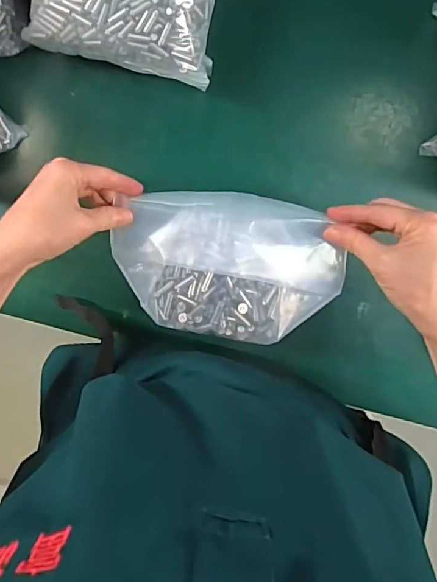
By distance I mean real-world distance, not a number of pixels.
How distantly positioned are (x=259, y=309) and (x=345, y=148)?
0.629ft

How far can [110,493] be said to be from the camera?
213 mm

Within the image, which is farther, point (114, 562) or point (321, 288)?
point (321, 288)

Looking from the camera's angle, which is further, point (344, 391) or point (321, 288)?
point (344, 391)

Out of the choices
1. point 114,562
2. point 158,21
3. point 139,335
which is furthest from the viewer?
point 139,335

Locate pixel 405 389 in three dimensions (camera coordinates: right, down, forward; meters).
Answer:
(0.173, 0.084, 0.501)

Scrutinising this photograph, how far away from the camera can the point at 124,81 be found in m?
0.46

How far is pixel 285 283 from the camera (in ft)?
1.32

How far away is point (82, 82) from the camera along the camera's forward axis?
45.7 cm

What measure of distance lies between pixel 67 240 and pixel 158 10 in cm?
20.8

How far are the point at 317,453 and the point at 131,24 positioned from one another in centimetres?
34.3

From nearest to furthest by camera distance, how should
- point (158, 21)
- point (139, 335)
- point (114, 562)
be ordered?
point (114, 562)
point (158, 21)
point (139, 335)

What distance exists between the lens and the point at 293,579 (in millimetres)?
193

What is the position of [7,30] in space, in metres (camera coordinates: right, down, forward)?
(-0.208, -0.255, 0.409)

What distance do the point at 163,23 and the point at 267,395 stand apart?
30.6cm

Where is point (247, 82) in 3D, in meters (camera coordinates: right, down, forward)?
(0.032, -0.226, 0.484)

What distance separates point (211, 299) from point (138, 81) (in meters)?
0.24

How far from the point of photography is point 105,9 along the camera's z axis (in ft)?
1.18

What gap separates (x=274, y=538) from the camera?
8.24 inches

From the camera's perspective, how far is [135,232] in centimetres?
39.4

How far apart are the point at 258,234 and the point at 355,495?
20.0 cm

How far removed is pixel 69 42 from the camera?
39.1 centimetres
